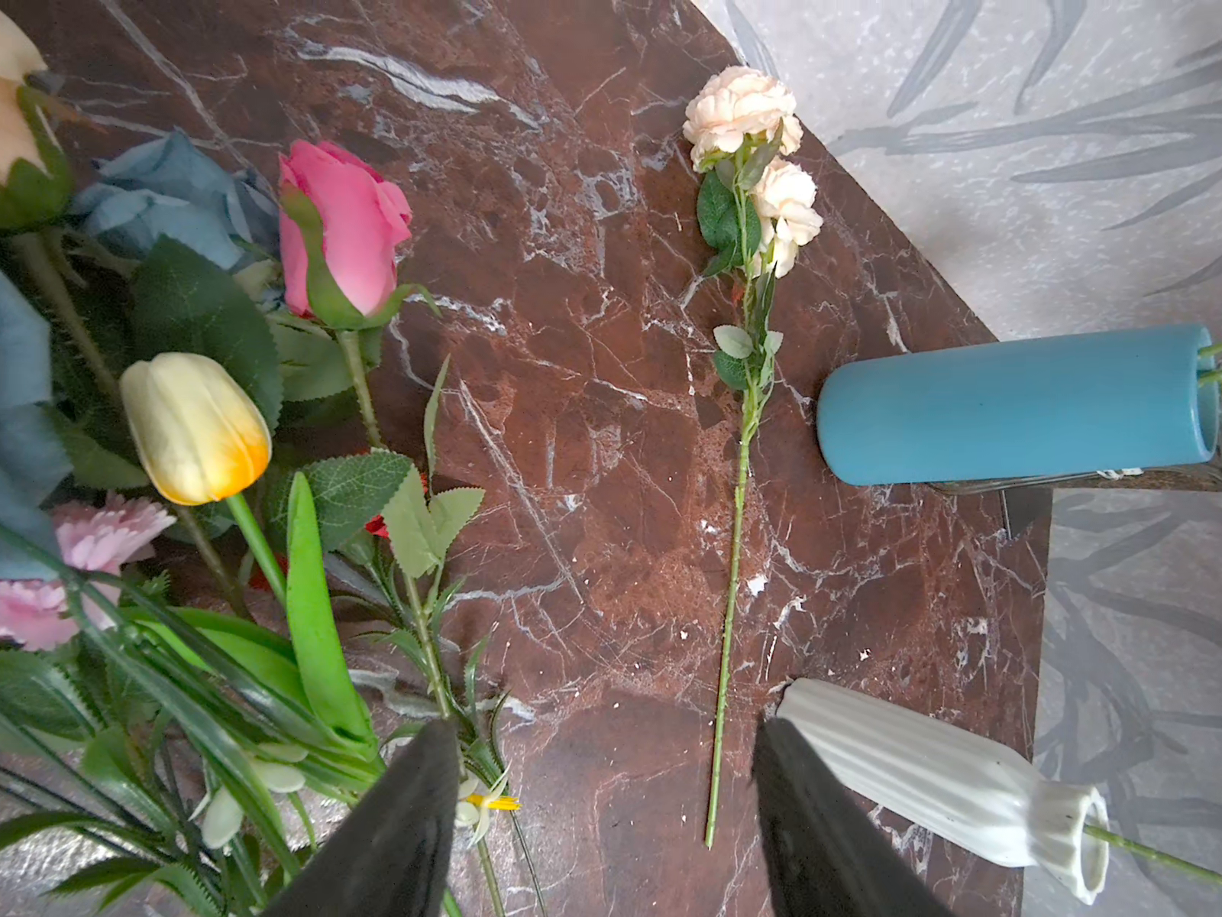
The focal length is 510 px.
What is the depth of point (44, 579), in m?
0.119
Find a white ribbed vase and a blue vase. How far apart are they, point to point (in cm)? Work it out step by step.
White ribbed vase: at (948, 778), depth ≈ 30.0 cm
Blue vase: at (1081, 403), depth ≈ 29.6 cm
Difference in the image plane ≈ 21.9 cm
Depth difference = 30.0 - 29.6 = 0.4 cm
Total distance = √(difference in the image plane² + depth difference²) = √(21.9² + 0.4²) = 21.9 cm
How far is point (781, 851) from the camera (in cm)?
7.9
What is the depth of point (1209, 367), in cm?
29.2
